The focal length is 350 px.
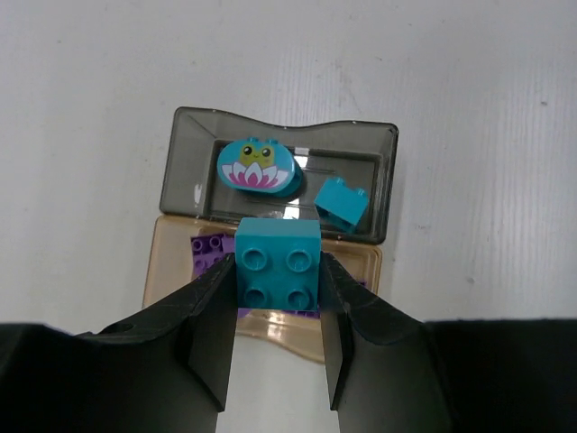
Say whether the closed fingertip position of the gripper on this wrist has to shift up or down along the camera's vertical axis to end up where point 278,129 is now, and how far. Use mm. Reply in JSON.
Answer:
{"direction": "up", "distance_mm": 85}

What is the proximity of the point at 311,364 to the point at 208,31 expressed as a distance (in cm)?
31.2

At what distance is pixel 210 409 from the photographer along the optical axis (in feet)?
0.318

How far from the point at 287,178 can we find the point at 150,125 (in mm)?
155

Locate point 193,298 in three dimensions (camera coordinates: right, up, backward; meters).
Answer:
(-0.026, -0.021, -0.095)

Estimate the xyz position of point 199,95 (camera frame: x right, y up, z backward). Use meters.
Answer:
(-0.084, 0.116, -0.324)

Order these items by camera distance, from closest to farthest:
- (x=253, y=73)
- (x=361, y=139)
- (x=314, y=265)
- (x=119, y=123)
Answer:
1. (x=314, y=265)
2. (x=361, y=139)
3. (x=253, y=73)
4. (x=119, y=123)

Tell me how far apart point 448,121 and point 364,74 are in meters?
0.080

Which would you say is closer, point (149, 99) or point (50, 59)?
point (149, 99)

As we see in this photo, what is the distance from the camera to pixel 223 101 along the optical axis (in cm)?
31.9

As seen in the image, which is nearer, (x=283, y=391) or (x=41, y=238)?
(x=283, y=391)

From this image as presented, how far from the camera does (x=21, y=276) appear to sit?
343 mm

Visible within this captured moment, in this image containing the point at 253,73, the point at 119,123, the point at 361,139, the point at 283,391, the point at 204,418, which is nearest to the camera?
the point at 204,418

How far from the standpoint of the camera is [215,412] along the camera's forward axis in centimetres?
10.3

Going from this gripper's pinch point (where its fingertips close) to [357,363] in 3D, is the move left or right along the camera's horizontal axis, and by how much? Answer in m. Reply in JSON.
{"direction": "right", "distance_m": 0.018}

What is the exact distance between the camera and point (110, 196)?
33.3 cm

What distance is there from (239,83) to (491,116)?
21.5cm

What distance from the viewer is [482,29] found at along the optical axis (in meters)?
0.285

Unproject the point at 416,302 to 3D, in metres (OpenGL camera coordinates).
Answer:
(0.099, -0.064, -0.280)

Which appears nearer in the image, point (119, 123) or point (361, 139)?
point (361, 139)

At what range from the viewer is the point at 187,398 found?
0.077m

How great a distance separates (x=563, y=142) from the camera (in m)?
0.269

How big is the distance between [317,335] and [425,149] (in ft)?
0.576

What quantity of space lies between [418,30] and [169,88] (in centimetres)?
22.7

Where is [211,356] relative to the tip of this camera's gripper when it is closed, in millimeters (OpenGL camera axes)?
(-16, -21, 52)

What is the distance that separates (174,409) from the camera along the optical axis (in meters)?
0.071

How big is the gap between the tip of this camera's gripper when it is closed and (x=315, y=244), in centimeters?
2.7
